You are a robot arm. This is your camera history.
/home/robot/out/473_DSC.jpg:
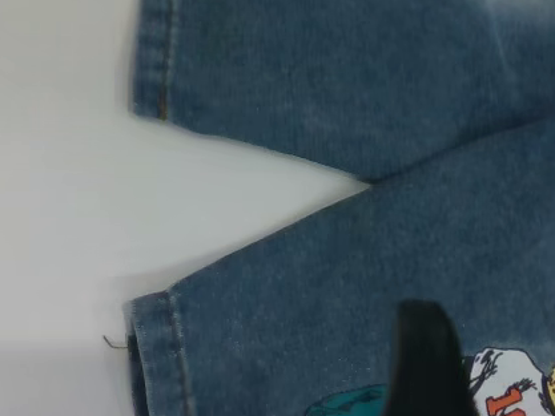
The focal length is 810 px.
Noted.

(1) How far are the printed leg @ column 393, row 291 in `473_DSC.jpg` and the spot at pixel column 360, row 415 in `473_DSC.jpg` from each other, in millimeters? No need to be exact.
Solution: 56 mm
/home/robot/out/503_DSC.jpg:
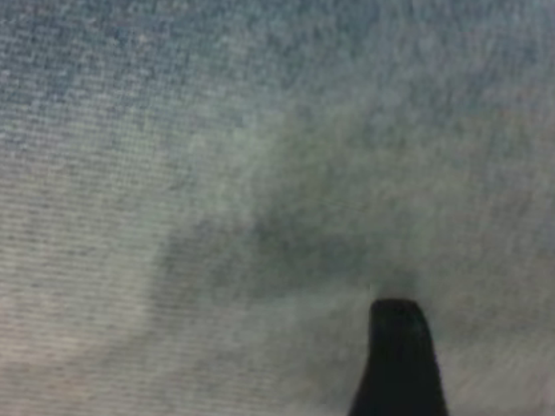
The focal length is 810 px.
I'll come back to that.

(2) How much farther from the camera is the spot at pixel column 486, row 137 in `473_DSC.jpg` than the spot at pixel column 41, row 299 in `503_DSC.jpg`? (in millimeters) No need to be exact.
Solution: 268 mm
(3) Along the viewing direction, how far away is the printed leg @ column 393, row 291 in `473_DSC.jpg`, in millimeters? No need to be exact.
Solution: 366 mm
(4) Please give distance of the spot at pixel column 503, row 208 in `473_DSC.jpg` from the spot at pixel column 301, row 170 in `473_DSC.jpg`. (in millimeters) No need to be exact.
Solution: 97 mm
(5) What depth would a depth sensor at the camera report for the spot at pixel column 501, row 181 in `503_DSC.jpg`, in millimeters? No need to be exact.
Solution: 123 mm
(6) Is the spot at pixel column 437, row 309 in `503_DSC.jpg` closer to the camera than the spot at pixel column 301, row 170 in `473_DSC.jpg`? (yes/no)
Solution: yes
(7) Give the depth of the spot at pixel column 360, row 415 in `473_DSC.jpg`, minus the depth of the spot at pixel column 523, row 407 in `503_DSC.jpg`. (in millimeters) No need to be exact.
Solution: 220 mm
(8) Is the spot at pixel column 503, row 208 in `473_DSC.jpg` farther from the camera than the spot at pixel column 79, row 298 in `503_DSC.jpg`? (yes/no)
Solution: yes
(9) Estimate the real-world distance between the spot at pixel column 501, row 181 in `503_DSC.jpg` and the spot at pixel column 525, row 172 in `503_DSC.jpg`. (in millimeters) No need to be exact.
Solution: 4 mm
